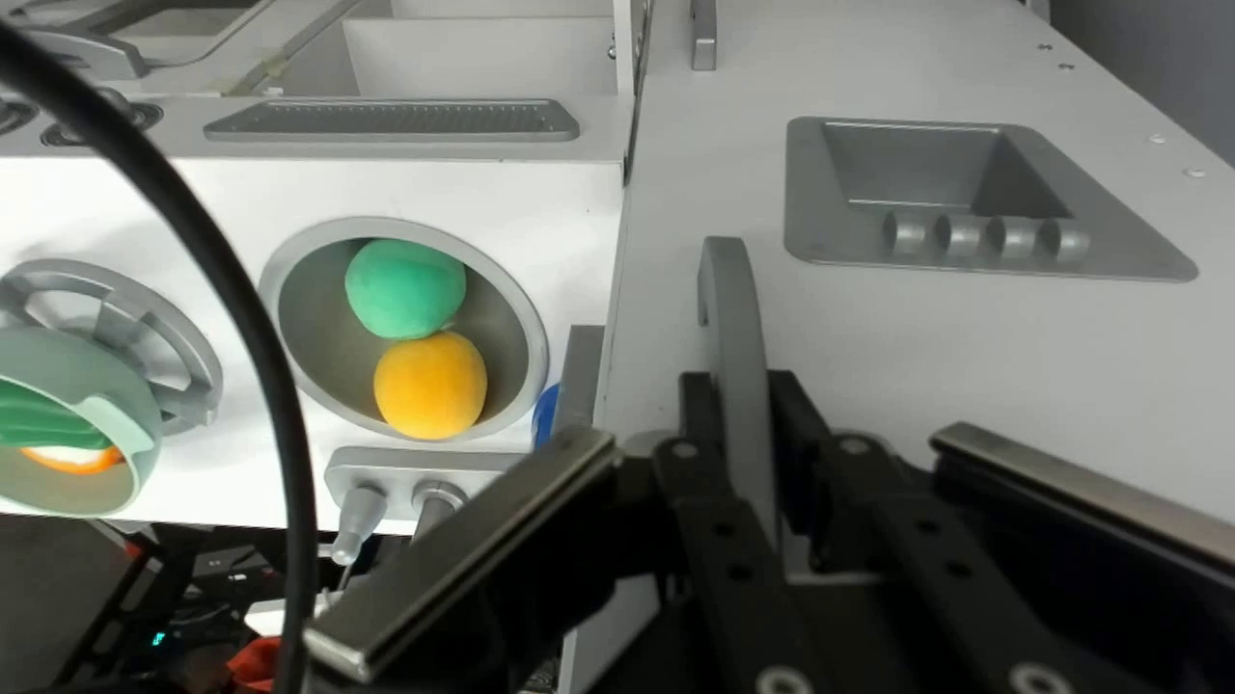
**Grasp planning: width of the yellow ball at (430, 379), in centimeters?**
I'd say 6.5 centimeters.

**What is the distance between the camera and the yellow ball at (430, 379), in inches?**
The camera is 16.0 inches from the yellow ball at (430, 379).

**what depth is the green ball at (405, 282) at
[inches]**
It's 15.1 inches away.

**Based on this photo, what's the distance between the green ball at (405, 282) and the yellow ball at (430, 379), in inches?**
About 2.3 inches.

